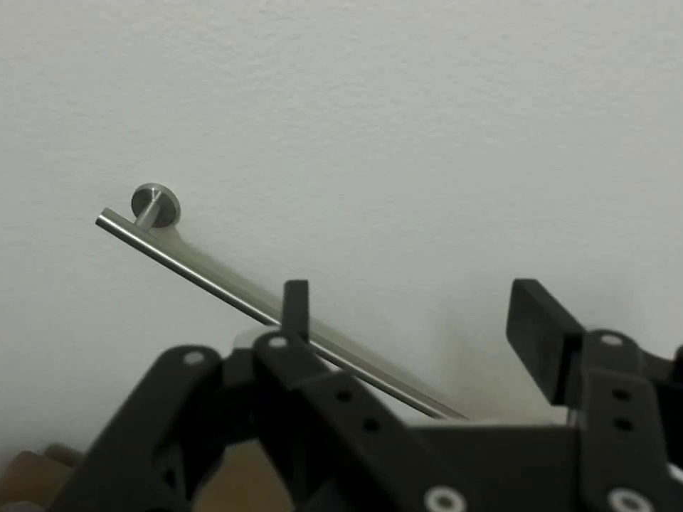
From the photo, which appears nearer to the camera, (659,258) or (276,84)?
(276,84)

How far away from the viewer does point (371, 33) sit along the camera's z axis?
0.44 meters

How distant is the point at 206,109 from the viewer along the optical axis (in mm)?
482

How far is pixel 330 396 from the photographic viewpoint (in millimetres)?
95

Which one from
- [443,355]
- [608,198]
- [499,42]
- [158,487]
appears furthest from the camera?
[443,355]

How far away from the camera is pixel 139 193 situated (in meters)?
0.52

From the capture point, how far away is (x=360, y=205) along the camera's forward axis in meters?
0.53

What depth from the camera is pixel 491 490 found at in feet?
0.27

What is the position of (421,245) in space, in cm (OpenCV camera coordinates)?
(8.3, -1.1, 55.0)

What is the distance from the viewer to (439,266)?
563 millimetres

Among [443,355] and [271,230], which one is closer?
[271,230]

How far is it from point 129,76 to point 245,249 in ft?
0.67

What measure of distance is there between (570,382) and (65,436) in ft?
2.62

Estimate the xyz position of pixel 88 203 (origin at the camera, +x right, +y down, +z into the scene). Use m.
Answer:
(-0.266, -0.056, 0.538)

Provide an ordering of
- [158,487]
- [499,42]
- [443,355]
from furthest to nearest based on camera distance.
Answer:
[443,355] > [499,42] > [158,487]

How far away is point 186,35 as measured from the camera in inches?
17.64

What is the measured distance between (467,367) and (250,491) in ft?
1.05

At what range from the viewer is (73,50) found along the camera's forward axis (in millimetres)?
458

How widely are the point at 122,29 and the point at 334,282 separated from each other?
32.0 centimetres

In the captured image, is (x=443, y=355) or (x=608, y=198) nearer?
(x=608, y=198)

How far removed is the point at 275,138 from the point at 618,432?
443mm

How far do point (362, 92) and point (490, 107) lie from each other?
4.53 inches

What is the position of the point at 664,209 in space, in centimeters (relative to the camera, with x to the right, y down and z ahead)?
(31.2, -4.5, 51.9)
